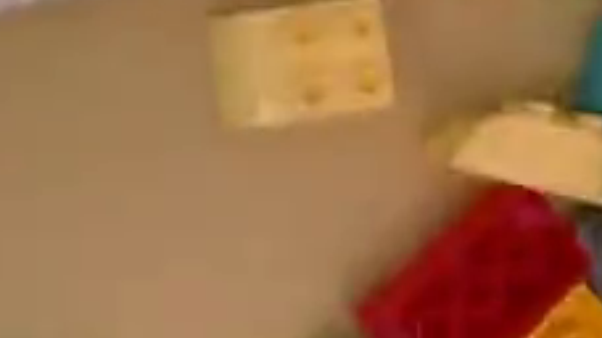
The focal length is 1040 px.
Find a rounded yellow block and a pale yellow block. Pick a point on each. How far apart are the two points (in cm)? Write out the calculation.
Rounded yellow block: at (532, 151), depth ≈ 28.7 cm
Pale yellow block: at (307, 62), depth ≈ 28.7 cm
Offset across the image ≈ 6.7 cm
Depth offset = 28.7 − 28.7 = 0.0 cm
Straight-line distance = √(offset across the image² + depth offset²) = √(6.7² + 0.0²) = 6.7 cm
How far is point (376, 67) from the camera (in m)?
0.291
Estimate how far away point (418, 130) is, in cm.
31.3
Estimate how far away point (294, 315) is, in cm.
30.4
